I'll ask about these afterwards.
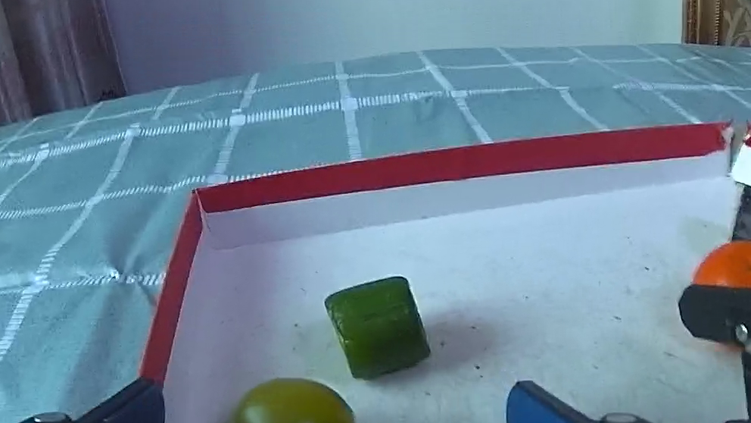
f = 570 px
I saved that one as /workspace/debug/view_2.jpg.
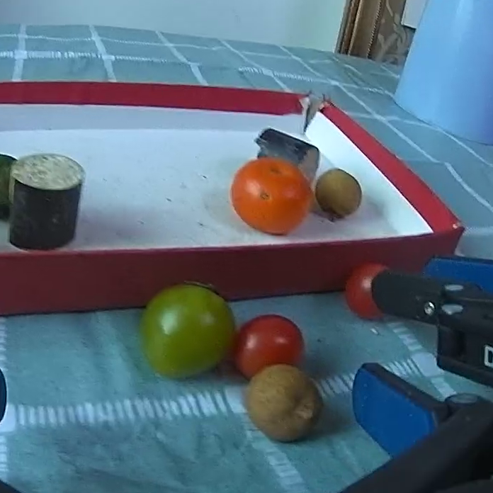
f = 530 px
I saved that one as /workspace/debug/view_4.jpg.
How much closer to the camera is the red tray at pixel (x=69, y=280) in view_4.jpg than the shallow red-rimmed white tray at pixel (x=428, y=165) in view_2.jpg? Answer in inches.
3.0 inches.

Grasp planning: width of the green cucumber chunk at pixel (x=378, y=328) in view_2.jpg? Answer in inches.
About 1.1 inches.

